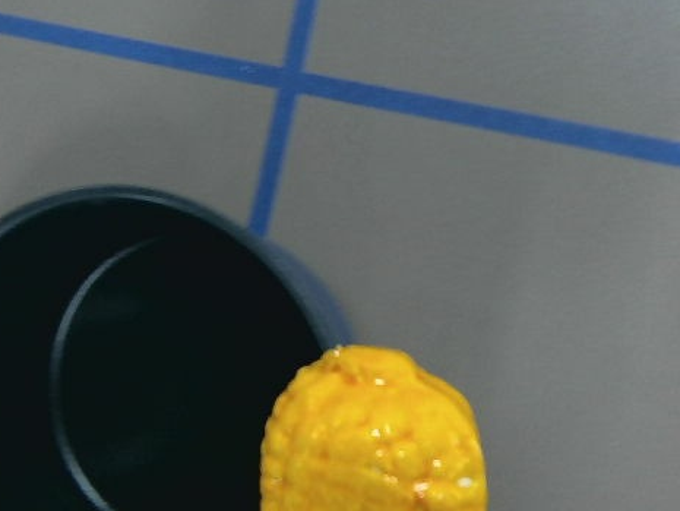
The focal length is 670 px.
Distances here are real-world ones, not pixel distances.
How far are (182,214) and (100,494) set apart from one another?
0.167 metres

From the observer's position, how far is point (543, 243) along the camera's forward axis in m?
0.298

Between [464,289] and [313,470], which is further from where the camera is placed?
[464,289]

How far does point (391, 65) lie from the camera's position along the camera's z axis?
0.310 m

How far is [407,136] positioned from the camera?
0.308 metres

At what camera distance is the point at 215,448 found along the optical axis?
31.7 cm

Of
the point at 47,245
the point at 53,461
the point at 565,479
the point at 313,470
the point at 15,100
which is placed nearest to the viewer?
the point at 313,470

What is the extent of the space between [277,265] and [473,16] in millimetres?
154

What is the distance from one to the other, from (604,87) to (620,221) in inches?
2.27

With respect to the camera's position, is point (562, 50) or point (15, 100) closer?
point (562, 50)

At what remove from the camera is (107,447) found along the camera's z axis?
1.060ft

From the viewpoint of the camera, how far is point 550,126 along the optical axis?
29.9 cm

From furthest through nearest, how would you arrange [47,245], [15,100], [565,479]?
[15,100]
[565,479]
[47,245]

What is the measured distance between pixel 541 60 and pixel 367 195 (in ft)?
0.308

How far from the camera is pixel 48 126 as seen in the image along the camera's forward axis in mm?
334

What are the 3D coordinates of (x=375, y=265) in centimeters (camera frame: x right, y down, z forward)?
(1.6, 0.5, 30.8)

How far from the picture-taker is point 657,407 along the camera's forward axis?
0.949 feet

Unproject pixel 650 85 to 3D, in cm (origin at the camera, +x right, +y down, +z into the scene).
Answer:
(13.0, -7.1, 29.4)

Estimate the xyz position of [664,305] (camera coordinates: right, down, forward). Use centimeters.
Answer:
(13.6, 2.1, 29.0)

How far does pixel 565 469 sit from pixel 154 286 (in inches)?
8.04

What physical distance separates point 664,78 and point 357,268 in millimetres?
152

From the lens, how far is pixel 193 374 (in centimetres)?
31.9
